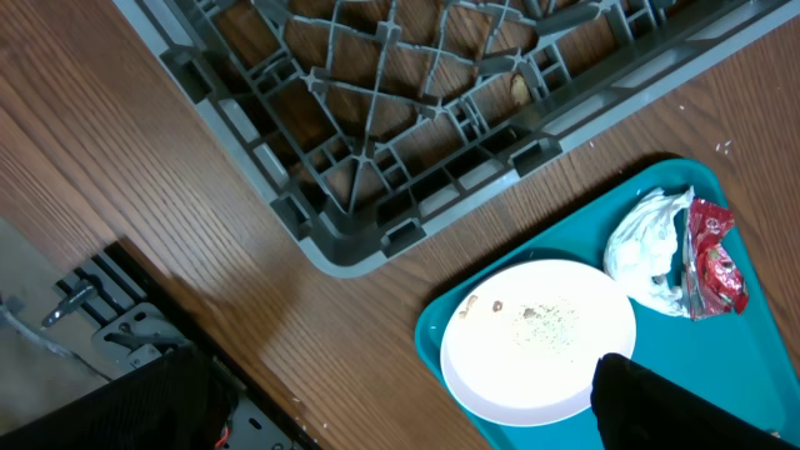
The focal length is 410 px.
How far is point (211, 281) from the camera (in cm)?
36.5
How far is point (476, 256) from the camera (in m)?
0.373
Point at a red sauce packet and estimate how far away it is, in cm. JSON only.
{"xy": [715, 295], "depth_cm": 37.7}
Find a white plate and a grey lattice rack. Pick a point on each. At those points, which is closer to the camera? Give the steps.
White plate: at (543, 319), depth: about 38.9 cm
Grey lattice rack: at (351, 235), depth: about 29.7 cm
Comparison: 29.7 < 38.9
Closer to the camera: grey lattice rack
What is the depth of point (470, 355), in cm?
39.8
